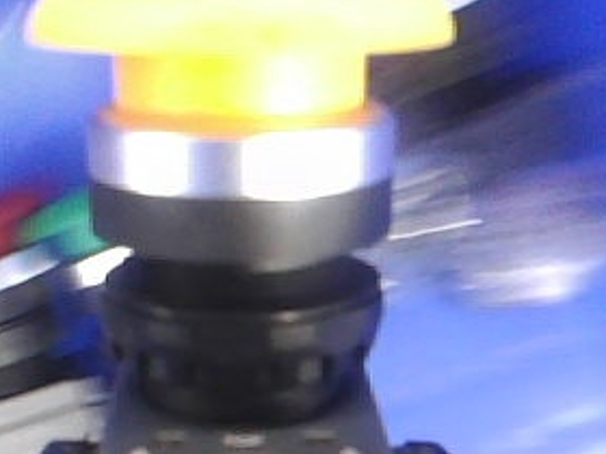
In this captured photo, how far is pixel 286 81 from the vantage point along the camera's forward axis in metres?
0.104

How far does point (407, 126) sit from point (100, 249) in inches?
2.82

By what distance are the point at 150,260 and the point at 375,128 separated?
2.7 cm

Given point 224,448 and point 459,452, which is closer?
point 224,448

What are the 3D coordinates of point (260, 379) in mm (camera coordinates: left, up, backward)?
(4, -16, -110)

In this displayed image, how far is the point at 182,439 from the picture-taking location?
0.109m

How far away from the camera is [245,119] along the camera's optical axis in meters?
0.102

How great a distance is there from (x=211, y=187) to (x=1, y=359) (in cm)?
12.8

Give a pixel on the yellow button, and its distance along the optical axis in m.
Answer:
(239, 83), 0.102 m

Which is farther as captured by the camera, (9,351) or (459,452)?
(459,452)

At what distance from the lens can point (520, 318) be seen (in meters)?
0.266

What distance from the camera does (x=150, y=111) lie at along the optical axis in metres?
0.102

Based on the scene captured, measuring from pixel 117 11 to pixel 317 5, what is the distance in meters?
0.020

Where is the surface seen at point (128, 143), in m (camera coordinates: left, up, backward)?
(0.016, 0.008, -0.100)

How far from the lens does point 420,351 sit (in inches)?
10.32

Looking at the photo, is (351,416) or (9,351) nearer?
(351,416)

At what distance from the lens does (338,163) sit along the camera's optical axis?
0.106 m

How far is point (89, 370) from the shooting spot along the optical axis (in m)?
0.217
